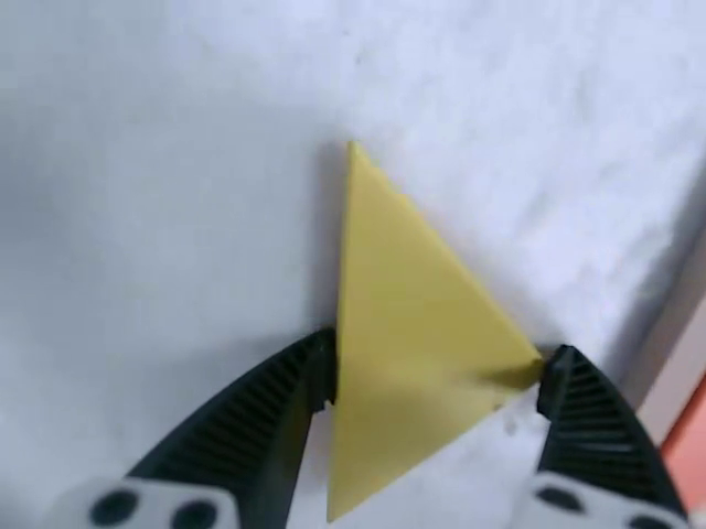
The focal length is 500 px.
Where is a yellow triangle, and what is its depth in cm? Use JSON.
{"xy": [432, 357], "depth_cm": 11.8}
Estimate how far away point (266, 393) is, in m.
0.100
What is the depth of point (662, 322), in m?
0.122
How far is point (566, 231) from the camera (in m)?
0.114
